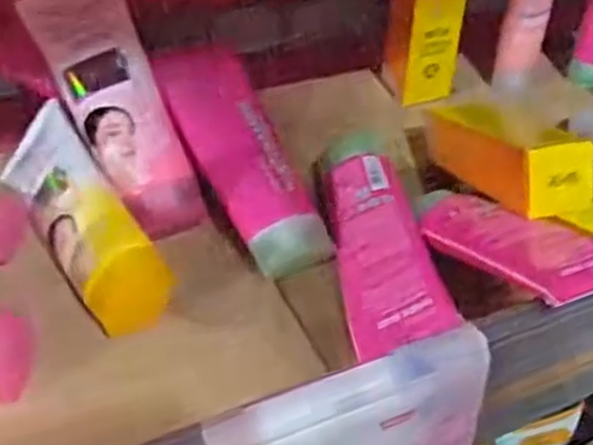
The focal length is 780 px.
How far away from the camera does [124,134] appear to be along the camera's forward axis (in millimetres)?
443

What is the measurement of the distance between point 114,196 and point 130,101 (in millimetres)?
58

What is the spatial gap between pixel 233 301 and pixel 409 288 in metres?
0.10

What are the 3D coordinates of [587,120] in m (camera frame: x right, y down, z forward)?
(0.197, -0.069, 0.509)

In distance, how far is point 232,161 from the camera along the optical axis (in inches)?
17.44

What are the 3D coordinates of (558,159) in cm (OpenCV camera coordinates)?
(13.0, -3.1, 37.3)

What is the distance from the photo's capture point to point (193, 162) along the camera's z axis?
17.90 inches

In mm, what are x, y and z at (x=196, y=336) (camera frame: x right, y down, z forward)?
(-51, 60, 413)

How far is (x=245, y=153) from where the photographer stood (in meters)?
0.44

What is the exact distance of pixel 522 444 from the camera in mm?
672

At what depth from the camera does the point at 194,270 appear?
446 millimetres

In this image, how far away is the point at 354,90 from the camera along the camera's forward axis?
565 millimetres

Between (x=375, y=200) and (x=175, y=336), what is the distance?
0.434 ft

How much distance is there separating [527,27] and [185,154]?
272 mm

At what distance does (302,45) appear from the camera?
576mm

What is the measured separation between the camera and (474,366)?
0.30 meters

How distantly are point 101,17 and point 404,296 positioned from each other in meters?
0.24
